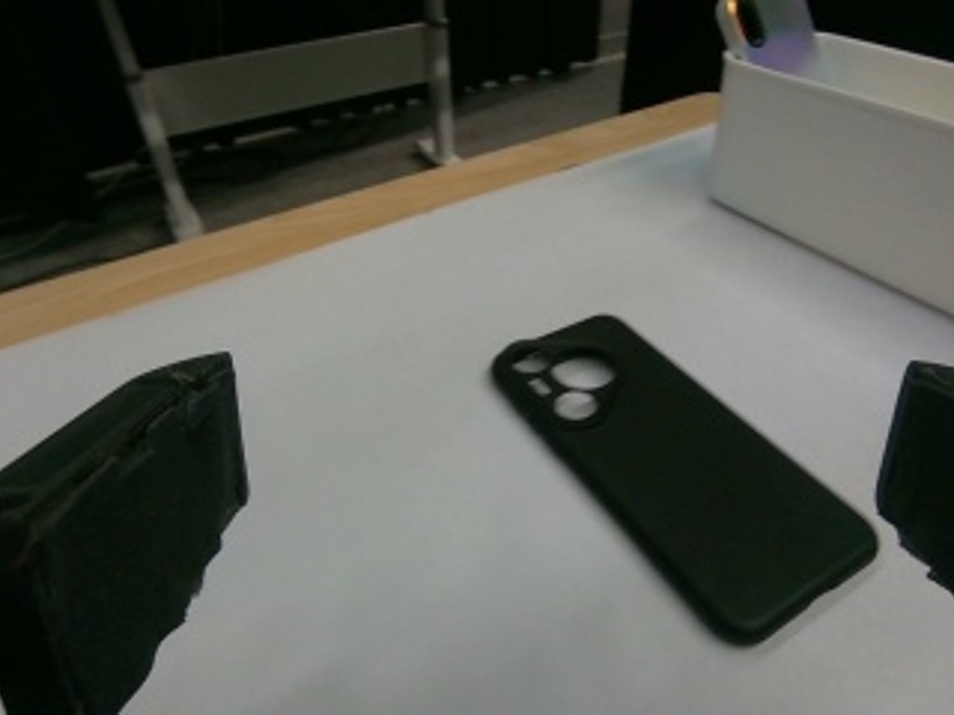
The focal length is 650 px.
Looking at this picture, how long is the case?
about 0.158m
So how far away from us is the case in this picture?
about 0.255m
